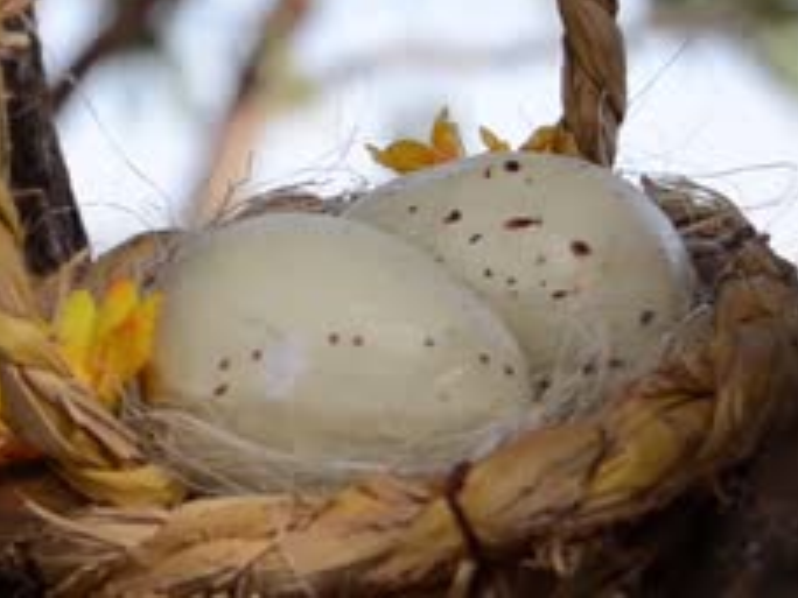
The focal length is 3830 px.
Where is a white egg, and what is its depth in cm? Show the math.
Location: (327, 354)
Edges: (159, 333), (530, 382)
Size in the image = sqrt((530 - 159)**2 + (382 - 333)**2) = 374 px
True size ~ 3.9 cm
Depth = focal length * true size / size in the image = 3830 * 3.9 / 374 = 39.9 cm
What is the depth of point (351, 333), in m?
0.399
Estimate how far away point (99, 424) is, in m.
0.386
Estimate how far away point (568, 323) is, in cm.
41.9
